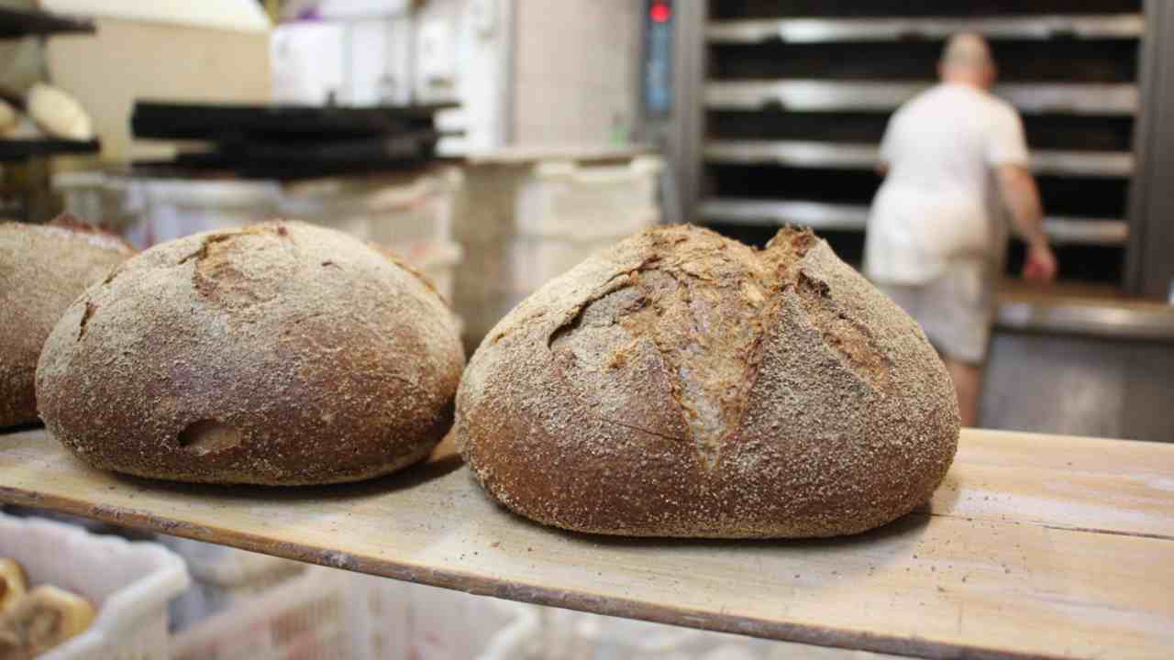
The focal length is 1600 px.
From this vantage point, how far off is the white basket at [381, 205]? Use feet. No need to be exact. Don't use digits. Answer: Sixteen feet.
How much is the distance from the point at [513, 389] to the black metal tray stack at [289, 138]? Use feet. No need to be exact. Don't use digits. Answer: Six feet.
Please tell me the depth of the black metal tray stack at [289, 138] as seen from the camera. Use feet. No need to be exact. Don't use digits. Answer: Fifteen feet.
the point at [513, 389] further from lens than the point at [1027, 51]
Yes or no? Answer: No.
